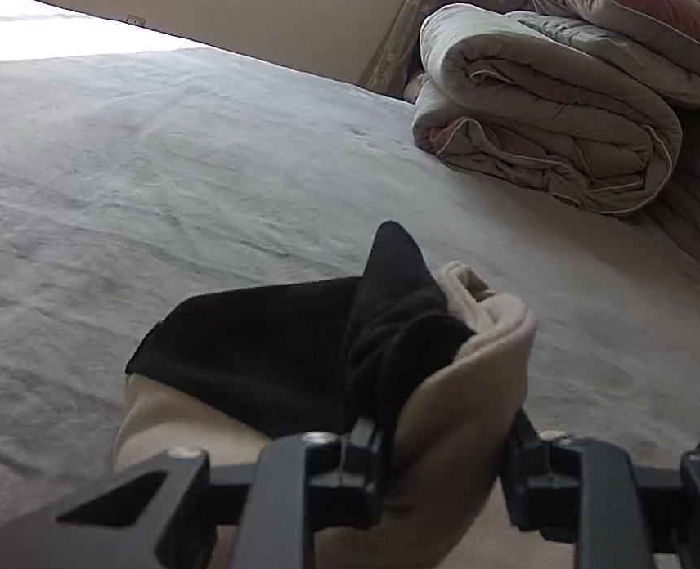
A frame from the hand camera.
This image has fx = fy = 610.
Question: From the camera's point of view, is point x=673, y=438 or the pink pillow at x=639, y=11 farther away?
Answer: the pink pillow at x=639, y=11

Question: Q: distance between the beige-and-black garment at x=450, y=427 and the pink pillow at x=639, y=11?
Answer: 1.045 m

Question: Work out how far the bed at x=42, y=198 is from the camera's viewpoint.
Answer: 0.451 m

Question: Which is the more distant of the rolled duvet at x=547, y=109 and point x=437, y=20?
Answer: point x=437, y=20

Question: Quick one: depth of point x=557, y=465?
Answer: 0.104 m

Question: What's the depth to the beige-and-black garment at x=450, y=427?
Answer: 0.119 m

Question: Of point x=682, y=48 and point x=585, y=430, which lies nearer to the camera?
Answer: point x=585, y=430

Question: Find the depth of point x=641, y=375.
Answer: 0.498 m

